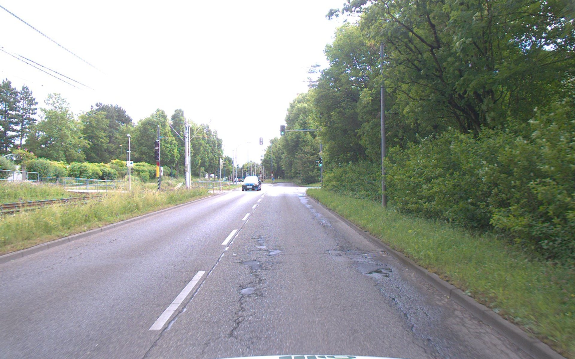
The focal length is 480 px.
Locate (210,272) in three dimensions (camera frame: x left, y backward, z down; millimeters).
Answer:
(1297, -7721, 1467)

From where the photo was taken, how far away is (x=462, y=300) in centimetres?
610

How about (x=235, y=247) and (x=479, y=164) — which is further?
(x=235, y=247)

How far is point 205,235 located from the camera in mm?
12567

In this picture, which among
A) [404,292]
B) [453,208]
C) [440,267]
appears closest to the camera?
[404,292]

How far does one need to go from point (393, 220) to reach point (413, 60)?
15.1ft

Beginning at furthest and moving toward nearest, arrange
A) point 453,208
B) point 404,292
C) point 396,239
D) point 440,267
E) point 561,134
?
point 453,208 > point 396,239 > point 561,134 > point 440,267 > point 404,292

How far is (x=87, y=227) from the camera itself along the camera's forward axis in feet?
42.4

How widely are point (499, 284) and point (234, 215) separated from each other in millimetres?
14277

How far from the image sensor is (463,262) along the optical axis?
289 inches

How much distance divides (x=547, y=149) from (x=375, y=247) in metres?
4.44

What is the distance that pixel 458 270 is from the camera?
22.5ft

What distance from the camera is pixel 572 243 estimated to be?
6.56 metres

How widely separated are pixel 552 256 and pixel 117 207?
43.8 feet

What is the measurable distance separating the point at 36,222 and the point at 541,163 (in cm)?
1055

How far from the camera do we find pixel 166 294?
6.30 metres

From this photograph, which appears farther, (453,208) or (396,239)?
(453,208)

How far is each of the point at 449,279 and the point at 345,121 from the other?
968 inches

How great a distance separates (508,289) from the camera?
5604 mm

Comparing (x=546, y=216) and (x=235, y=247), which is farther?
(x=235, y=247)

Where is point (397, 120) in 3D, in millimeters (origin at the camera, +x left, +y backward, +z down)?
(-5002, -22900, -2555)

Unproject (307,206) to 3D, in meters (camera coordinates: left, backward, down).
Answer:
(-0.77, -24.92, 1.48)

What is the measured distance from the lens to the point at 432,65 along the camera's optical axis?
1473cm
